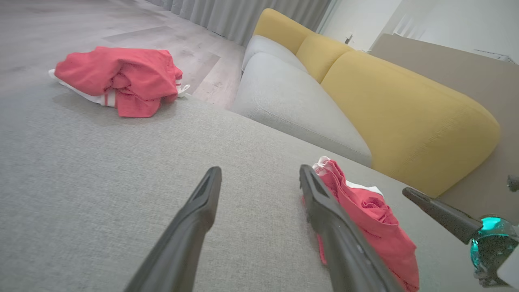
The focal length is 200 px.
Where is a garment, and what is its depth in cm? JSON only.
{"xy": [125, 78], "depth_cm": 26.6}
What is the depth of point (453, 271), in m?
0.33
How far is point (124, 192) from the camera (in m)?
0.20
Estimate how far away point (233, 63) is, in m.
2.25
